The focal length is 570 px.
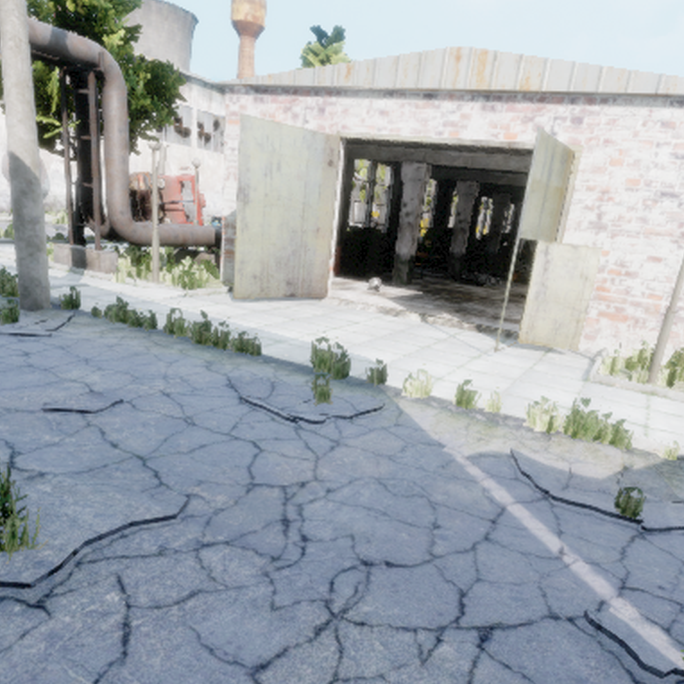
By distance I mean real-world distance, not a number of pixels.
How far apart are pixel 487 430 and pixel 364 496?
2.56 m

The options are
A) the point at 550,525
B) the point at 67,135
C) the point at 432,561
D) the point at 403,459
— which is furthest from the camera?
the point at 67,135

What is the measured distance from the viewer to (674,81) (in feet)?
36.5

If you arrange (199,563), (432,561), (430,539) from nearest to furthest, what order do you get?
1. (199,563)
2. (432,561)
3. (430,539)

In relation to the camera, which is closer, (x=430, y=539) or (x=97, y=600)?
(x=97, y=600)

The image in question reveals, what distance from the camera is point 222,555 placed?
12.4 feet

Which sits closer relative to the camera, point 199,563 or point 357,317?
point 199,563

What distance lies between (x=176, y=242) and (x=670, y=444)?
14.9m

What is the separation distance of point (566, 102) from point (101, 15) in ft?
38.3

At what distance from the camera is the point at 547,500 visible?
511 centimetres

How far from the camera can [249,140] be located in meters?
13.1

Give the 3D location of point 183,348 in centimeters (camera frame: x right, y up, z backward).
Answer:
(-248, -15, -918)

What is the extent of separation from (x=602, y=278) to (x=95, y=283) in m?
11.6

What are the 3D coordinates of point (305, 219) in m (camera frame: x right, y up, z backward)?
(-0.87, 2.88, -14.52)

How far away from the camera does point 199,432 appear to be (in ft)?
19.3

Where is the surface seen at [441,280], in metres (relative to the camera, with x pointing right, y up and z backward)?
(4.07, 2.37, -23.74)

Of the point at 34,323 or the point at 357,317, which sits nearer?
the point at 34,323

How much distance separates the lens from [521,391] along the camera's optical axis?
28.8 ft

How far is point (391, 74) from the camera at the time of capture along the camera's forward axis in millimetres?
13685

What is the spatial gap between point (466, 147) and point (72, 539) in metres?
18.4

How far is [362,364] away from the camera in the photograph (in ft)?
30.7

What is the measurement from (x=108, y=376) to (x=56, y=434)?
194cm

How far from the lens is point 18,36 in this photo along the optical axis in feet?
32.2
